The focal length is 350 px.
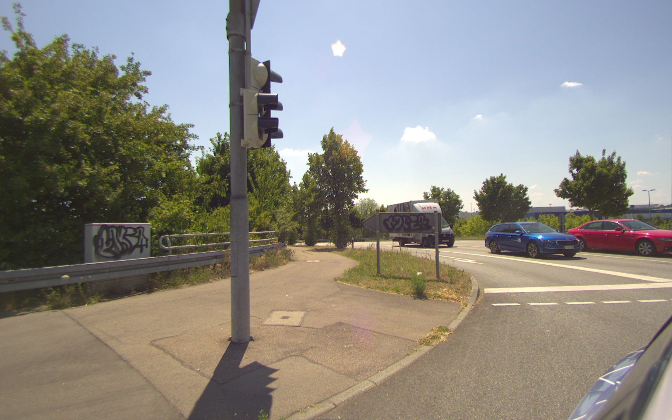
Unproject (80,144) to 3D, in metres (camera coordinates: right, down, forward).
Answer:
(-5.77, -1.37, 7.99)

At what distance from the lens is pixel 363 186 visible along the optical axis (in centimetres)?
2555

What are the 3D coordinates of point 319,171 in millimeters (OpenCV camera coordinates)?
(-830, -2327, 24188)

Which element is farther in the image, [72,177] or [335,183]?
[335,183]

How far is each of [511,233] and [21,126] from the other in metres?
16.8

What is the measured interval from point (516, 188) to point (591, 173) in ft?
46.5

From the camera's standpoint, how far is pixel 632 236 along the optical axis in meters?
13.8

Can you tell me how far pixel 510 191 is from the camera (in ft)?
154

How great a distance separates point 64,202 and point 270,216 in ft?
24.5

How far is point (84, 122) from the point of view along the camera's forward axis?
852cm

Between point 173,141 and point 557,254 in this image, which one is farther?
point 557,254

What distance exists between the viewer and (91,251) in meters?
6.55

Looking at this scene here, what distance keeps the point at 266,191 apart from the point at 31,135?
34.8ft

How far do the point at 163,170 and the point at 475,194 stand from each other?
47.4 metres

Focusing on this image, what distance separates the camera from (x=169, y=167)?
9706 millimetres

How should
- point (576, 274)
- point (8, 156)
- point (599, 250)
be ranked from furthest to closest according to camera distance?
point (599, 250), point (576, 274), point (8, 156)

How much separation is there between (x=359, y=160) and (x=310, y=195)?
423 cm

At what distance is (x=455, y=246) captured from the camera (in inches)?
880

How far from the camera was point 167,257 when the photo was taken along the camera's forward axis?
24.3 feet

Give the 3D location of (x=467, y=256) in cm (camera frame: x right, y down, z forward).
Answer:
(602, 213, 1542)

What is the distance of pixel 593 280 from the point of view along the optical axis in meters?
8.22

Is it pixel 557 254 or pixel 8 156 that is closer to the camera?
pixel 8 156

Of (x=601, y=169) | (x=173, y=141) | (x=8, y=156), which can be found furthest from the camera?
(x=601, y=169)
